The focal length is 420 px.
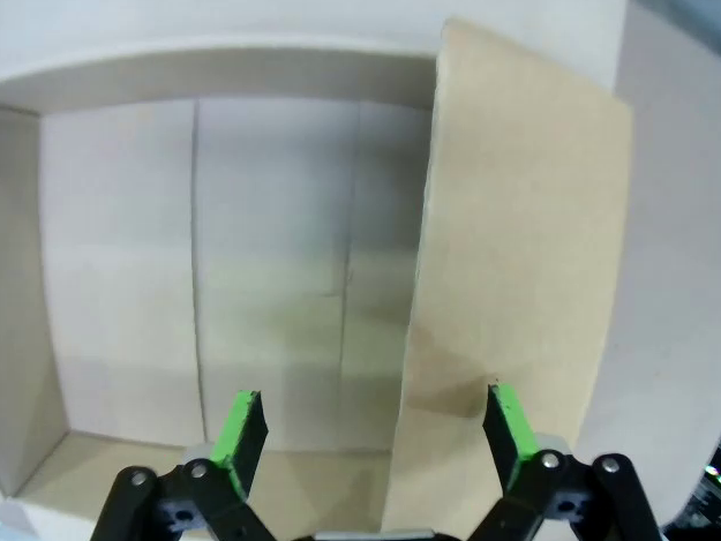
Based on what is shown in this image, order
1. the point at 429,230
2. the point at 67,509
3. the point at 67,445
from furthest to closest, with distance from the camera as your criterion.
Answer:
the point at 67,445 → the point at 67,509 → the point at 429,230

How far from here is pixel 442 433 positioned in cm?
14.5

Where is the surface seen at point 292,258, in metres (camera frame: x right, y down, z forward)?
(-0.043, -0.007, 0.260)

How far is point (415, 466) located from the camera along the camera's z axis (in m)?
0.143

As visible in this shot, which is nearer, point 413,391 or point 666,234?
point 413,391

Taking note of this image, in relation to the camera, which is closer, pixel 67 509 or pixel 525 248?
pixel 525 248

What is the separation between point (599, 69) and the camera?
0.157 metres

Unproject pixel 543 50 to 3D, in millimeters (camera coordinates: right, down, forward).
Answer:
(80, -96, 152)

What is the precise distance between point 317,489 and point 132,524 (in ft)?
0.671

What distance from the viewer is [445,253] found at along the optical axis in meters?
0.126

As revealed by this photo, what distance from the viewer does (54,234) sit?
238 millimetres

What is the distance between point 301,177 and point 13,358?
0.228 m

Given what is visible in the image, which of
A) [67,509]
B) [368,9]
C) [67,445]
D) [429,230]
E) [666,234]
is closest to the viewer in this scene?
[429,230]

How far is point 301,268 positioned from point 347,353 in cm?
6.5

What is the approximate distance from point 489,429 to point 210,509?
88 mm

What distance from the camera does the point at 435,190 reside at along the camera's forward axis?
0.120 m

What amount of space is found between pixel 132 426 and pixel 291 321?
156 mm

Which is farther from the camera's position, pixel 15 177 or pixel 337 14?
pixel 15 177

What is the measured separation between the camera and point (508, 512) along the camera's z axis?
3.01 inches

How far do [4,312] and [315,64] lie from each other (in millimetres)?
238

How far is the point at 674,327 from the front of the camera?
317 millimetres

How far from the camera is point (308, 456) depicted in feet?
0.950

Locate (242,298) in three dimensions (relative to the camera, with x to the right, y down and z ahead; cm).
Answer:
(-7.6, 1.8, 26.1)
